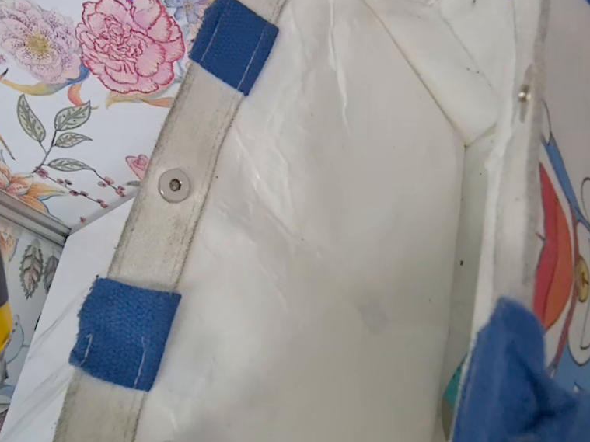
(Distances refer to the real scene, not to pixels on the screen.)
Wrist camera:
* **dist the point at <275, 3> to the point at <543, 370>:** 22.3 cm
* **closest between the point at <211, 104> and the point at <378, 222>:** the point at <211, 104>
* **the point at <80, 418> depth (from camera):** 19.9 cm
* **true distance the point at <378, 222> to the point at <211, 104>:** 12.0 cm
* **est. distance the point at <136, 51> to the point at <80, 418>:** 54.7 cm
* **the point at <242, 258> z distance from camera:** 25.2 cm
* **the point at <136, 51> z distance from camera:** 66.1 cm
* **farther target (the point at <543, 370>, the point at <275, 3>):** the point at <275, 3>
